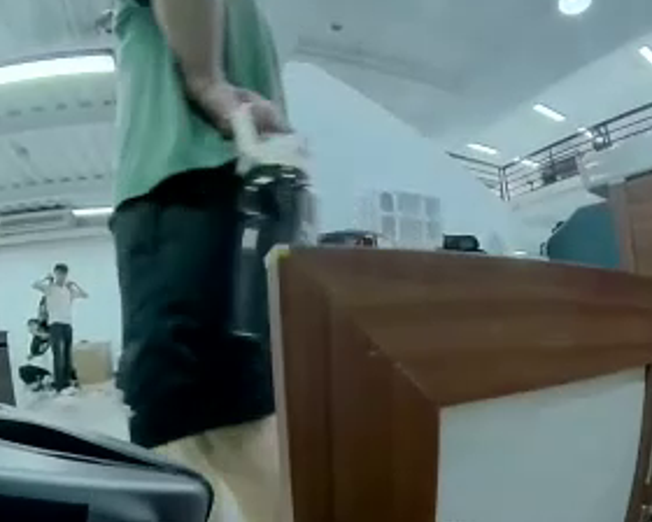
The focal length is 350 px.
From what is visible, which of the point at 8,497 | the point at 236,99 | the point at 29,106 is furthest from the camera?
the point at 29,106

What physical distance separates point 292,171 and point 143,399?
12.35 inches

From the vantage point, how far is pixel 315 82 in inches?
164.80

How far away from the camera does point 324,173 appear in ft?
12.60

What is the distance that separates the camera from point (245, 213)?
399 millimetres

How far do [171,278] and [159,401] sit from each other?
0.14 m

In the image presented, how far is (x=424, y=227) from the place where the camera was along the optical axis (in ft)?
14.20

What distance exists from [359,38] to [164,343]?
7.23m

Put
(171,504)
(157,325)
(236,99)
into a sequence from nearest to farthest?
(171,504) < (157,325) < (236,99)

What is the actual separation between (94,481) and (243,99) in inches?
17.97

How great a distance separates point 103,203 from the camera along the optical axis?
453.0 centimetres

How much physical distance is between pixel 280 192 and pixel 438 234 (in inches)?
167.20

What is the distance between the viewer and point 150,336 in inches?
14.19

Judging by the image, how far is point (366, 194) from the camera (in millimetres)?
4081

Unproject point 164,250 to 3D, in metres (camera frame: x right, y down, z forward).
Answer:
(-0.179, -0.017, 0.376)

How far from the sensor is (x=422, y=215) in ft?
14.33

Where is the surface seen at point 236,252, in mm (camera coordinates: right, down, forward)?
(-101, -11, 396)

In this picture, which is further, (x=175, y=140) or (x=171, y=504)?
(x=175, y=140)

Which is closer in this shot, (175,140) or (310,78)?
(175,140)

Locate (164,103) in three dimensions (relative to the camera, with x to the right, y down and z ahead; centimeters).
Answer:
(-20.0, -20.7, 42.4)

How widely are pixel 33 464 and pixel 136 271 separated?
1.144 ft

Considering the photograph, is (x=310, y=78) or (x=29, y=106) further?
(x=310, y=78)

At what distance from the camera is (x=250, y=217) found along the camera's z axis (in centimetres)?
39.6
